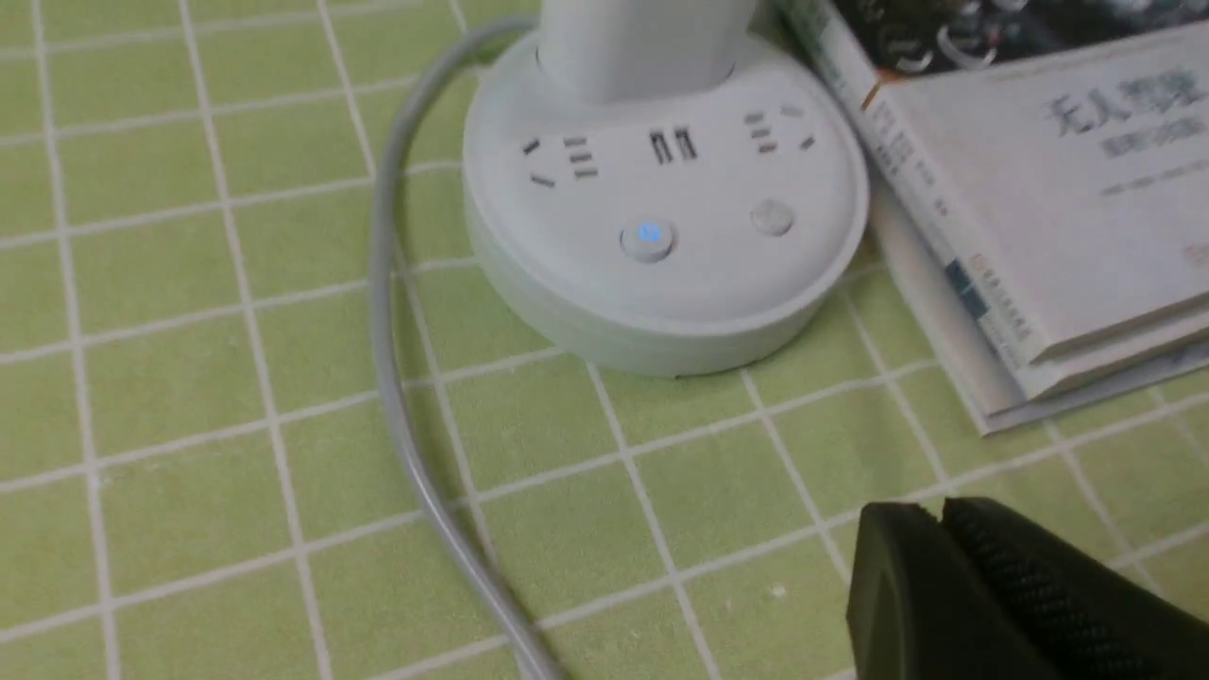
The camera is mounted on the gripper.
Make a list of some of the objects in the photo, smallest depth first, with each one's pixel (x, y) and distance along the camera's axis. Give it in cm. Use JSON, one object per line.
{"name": "white round power strip", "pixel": [700, 233], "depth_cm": 25.8}
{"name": "white book", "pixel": [990, 392], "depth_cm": 27.4}
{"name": "white book", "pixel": [1052, 156], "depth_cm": 28.7}

